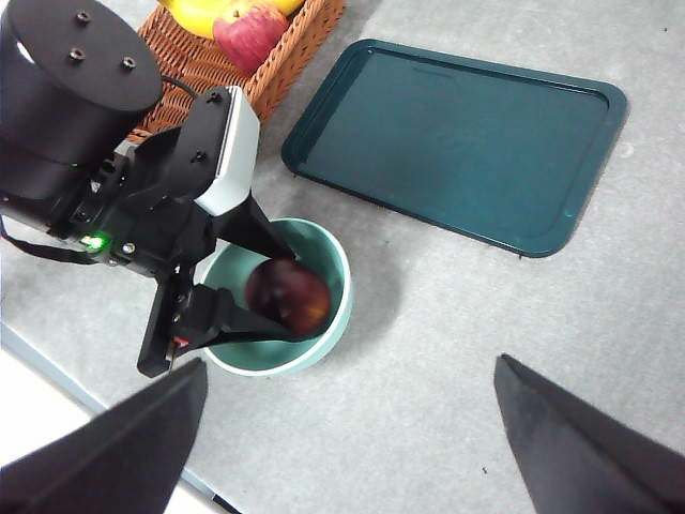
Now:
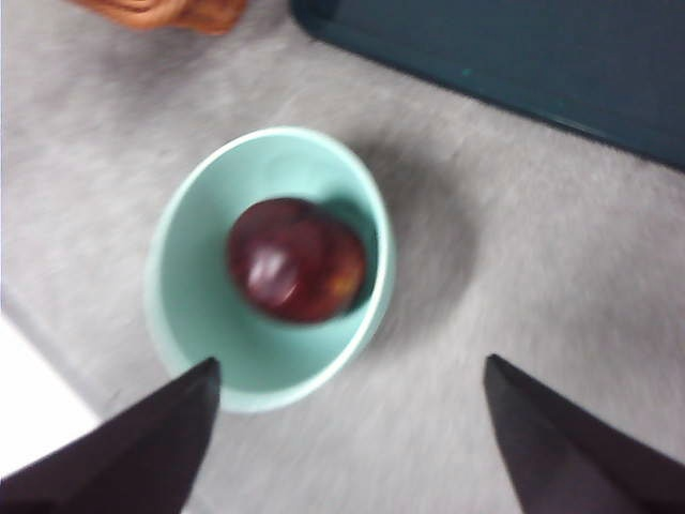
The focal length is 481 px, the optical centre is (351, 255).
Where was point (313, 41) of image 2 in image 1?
[295, 175]
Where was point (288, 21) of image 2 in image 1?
[279, 163]
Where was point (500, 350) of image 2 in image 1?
[416, 352]
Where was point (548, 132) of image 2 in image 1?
[438, 229]
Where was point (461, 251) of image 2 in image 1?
[392, 296]
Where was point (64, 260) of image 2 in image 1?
[92, 319]
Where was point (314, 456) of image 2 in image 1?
[296, 437]
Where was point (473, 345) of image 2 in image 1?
[400, 350]
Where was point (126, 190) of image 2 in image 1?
hidden
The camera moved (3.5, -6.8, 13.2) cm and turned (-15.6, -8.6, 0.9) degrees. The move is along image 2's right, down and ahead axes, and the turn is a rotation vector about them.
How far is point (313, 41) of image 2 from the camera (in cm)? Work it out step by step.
Same point in image 1: (295, 175)
Lens distortion: small
With the camera's turn undone = (295, 175) rotated by (15.6, 8.6, -0.9) degrees = (364, 32)
Shift in x = 364 - 313 = 51 px
Pixels from centre = 364 - 351 = 13 px
Depth = (focal length · move right - pixels from centre · move ahead) / shift = (481 · 3.5 - 13 · 13.2) / 51 = (1683.5 - 171.6) / 51 = 1511.9 / 51 = 29.6 cm
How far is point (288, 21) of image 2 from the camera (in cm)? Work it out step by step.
Same point in image 1: (279, 163)
Lens distortion: small
With the camera's turn undone = (279, 163) rotated by (15.6, 8.6, -0.9) degrees = (346, 19)
Shift in x = 346 - 288 = 58 px
Pixels from centre = 346 - 351 = -5 px
Depth = (focal length · move right - pixels from centre · move ahead) / shift = (481 · 3.5 - (-5) · 13.2) / 58 = (1683.5 - (-66)) / 58 = 1749.5 / 58 = 30.2 cm
